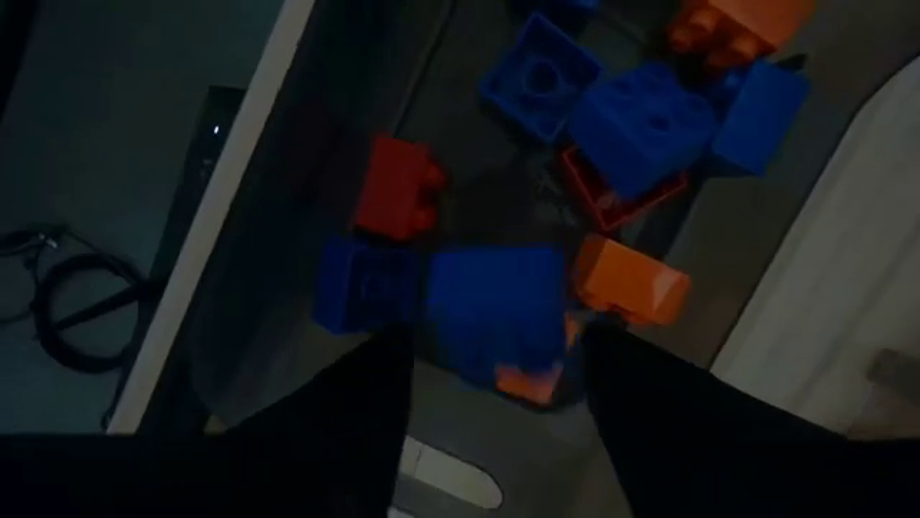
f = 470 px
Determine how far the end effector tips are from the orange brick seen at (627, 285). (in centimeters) Roughly 6.2 cm.
